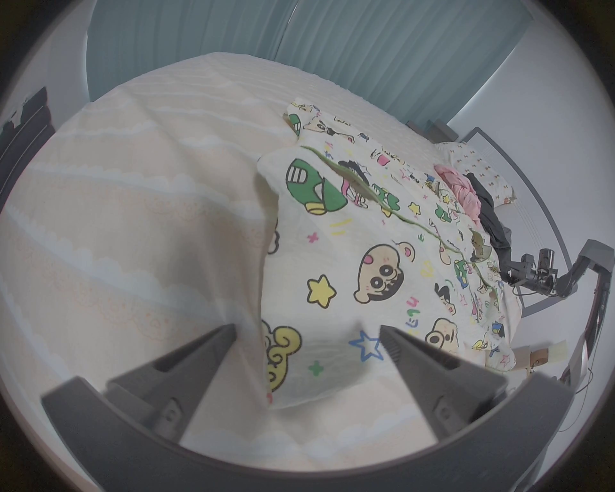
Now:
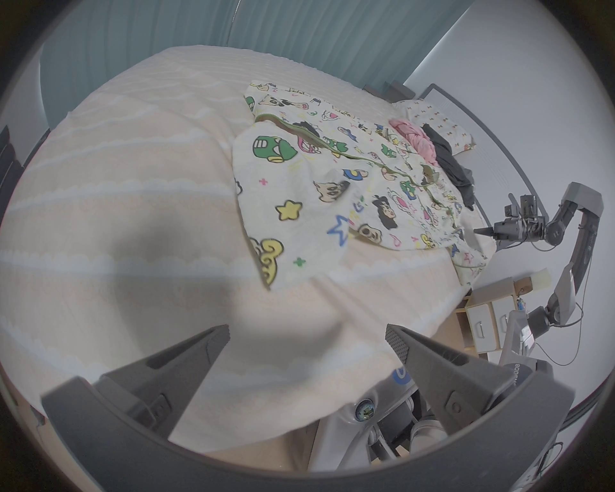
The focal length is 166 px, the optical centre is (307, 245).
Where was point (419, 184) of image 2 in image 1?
[469, 261]
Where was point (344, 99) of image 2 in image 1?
[391, 137]
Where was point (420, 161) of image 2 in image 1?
[468, 223]
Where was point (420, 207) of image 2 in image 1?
[470, 298]
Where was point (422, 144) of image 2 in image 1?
[468, 200]
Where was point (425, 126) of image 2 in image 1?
[469, 175]
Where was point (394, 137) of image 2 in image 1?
[445, 194]
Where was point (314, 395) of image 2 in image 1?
out of view
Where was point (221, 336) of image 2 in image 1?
on the gripper
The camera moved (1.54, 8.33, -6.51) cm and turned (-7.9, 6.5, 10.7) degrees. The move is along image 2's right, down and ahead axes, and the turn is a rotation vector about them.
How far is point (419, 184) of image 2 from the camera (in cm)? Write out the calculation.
In image 1: (469, 261)
Lens distortion: too large to triangulate
Depth: about 34.4 cm
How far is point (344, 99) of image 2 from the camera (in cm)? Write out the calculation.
In image 1: (391, 137)
Lens distortion: too large to triangulate
Depth: about 49.4 cm
